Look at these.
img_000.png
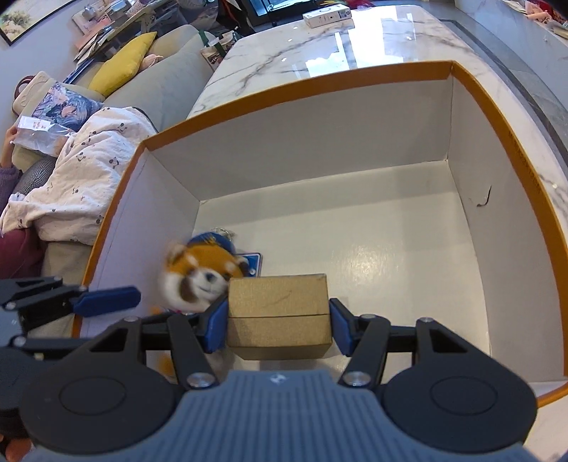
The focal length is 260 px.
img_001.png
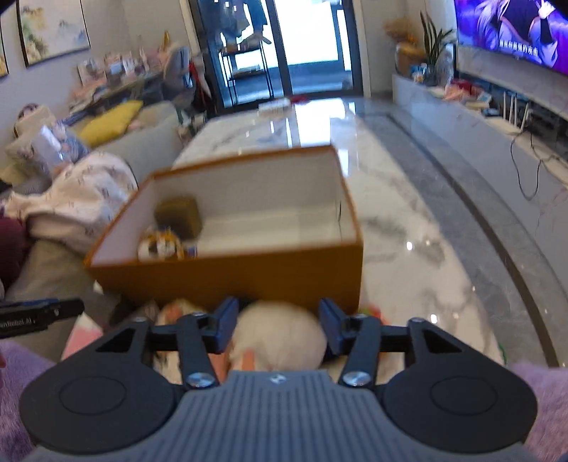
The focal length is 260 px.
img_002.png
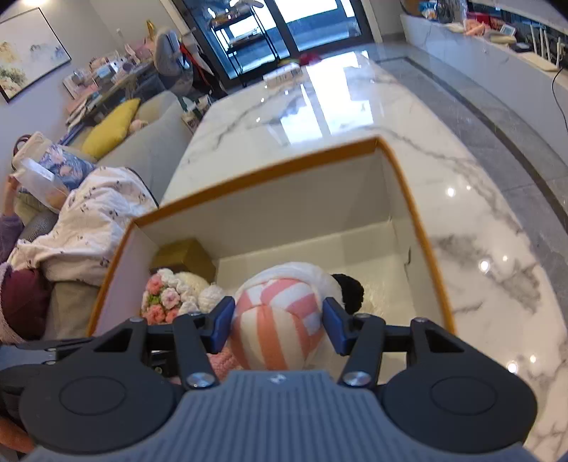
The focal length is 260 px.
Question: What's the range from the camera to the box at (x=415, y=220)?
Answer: Approx. 149 millimetres.

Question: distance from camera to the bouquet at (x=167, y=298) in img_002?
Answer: Approx. 192 millimetres.

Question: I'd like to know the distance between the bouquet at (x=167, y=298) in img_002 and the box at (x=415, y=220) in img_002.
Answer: Approx. 186 millimetres.

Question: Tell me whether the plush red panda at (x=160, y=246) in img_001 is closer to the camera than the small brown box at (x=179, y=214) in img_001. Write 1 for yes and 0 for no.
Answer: 1

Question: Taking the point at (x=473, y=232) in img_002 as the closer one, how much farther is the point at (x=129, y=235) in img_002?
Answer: Approx. 54 millimetres.

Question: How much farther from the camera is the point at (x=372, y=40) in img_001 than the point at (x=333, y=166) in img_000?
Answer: 1743 millimetres.

